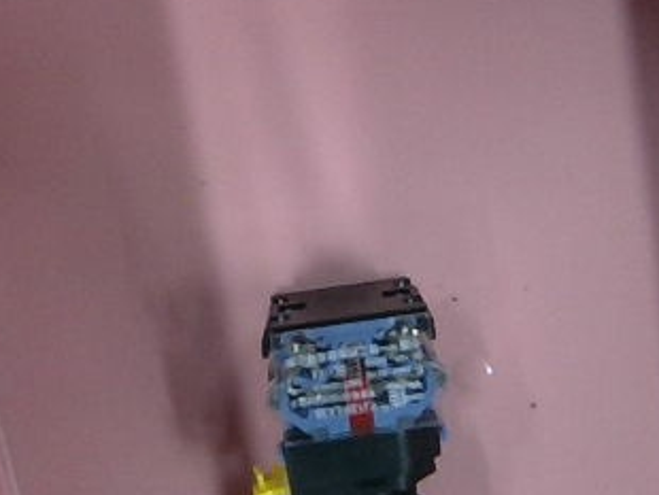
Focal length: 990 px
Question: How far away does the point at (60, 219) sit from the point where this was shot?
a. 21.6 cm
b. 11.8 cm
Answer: a

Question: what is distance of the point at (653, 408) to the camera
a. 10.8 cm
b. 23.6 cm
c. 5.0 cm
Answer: b

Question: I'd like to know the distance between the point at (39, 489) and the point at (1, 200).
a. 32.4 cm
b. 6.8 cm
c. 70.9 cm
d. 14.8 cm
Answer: b

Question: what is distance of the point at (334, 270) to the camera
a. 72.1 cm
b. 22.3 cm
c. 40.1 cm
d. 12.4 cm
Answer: b

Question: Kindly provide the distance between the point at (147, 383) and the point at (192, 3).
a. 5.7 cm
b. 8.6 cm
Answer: b

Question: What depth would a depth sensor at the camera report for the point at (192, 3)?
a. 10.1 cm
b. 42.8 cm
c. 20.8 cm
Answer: c

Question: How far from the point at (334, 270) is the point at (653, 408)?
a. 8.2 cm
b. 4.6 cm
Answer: a

